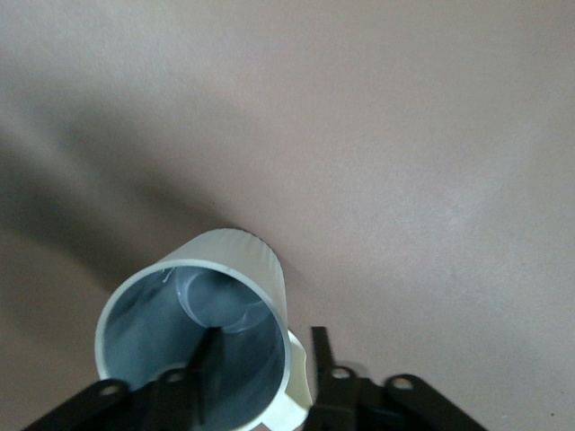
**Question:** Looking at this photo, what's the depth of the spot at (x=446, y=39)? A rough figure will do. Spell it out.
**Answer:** Twenty-two centimetres

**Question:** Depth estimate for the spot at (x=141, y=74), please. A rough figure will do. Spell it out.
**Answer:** Twenty-two centimetres

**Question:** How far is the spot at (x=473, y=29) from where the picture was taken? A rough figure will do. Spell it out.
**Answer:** Twenty-one centimetres

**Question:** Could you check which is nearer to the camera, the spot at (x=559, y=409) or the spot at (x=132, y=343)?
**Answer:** The spot at (x=132, y=343)

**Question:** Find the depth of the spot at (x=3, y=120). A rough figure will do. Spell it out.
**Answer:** Twenty-two centimetres

